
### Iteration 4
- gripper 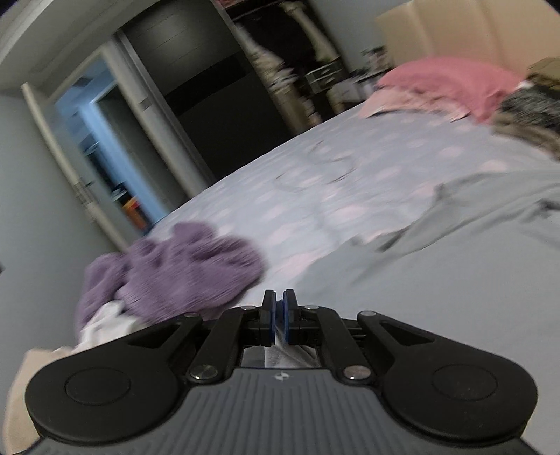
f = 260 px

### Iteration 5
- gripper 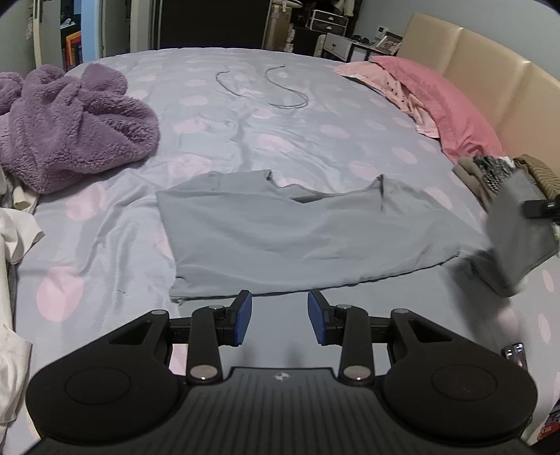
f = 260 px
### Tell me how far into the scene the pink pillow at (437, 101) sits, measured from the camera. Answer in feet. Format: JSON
{"value_ft": 2.4}

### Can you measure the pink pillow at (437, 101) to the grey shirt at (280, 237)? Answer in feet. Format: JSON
{"value_ft": 2.8}

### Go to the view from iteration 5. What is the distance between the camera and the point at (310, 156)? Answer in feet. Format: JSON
{"value_ft": 1.6}

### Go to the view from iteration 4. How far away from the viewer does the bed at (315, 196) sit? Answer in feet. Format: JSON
{"value_ft": 2.4}

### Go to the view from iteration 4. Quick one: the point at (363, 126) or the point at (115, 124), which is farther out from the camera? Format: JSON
{"value": "point at (115, 124)"}

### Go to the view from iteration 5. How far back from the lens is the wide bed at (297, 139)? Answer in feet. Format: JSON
{"value_ft": 1.7}

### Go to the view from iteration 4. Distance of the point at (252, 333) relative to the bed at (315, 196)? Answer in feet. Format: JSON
{"value_ft": 2.1}

